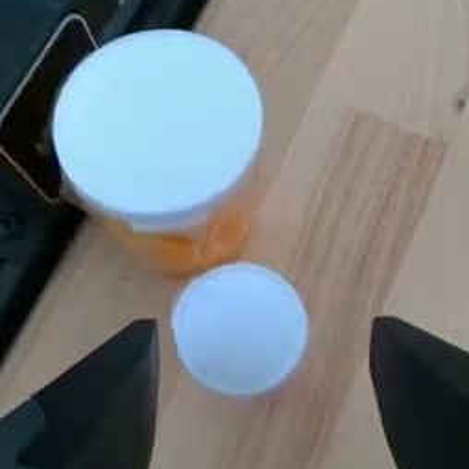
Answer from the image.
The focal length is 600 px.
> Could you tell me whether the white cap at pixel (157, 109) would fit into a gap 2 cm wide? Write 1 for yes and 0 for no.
0
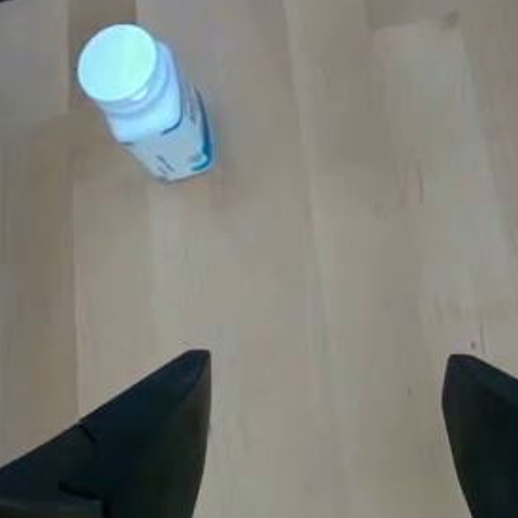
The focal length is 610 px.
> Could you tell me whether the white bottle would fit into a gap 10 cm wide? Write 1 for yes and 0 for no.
1
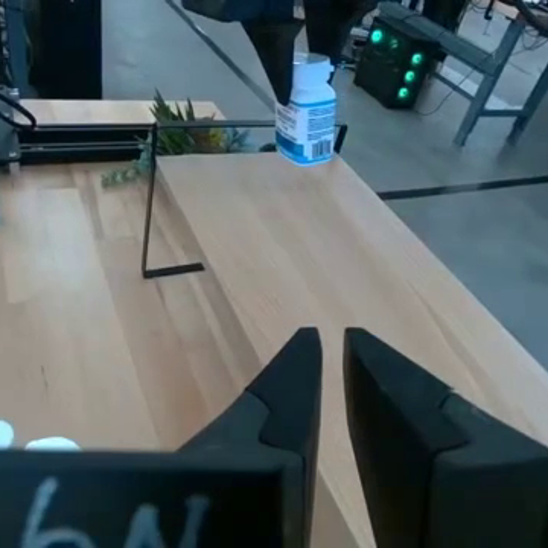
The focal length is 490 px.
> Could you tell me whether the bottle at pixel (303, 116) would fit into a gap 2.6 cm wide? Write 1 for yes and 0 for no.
0
